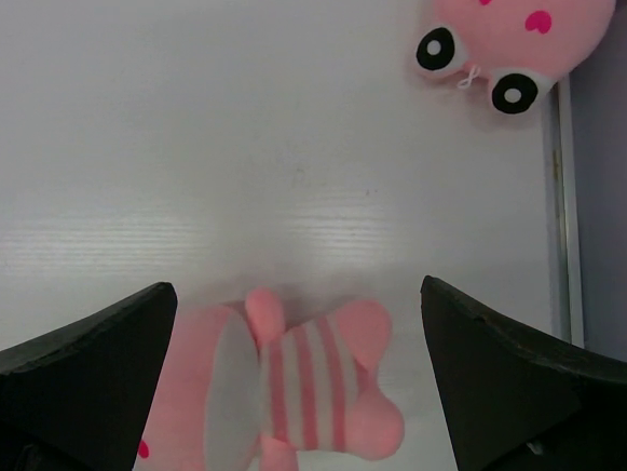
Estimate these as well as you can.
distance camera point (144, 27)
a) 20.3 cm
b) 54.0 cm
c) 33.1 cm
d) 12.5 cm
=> c) 33.1 cm
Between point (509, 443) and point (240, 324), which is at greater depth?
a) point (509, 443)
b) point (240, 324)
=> b) point (240, 324)
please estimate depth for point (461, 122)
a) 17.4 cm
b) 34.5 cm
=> b) 34.5 cm
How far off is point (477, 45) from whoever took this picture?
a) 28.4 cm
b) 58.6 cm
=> a) 28.4 cm
